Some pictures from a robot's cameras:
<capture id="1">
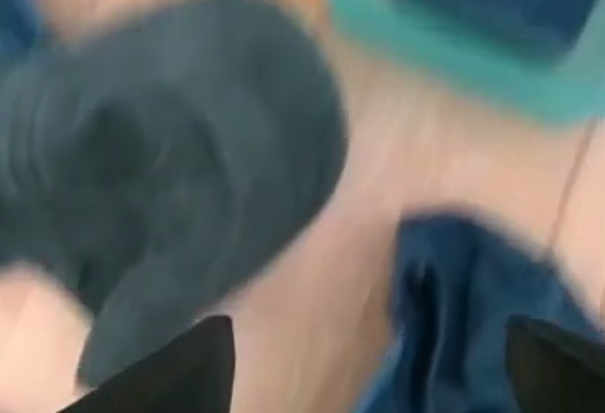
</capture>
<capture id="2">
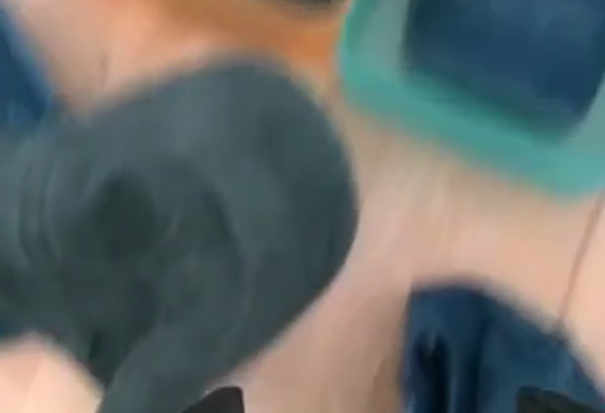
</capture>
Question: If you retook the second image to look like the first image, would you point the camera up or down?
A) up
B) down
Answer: B

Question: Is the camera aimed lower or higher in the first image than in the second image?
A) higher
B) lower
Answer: B

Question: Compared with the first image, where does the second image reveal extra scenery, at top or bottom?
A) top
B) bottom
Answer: A

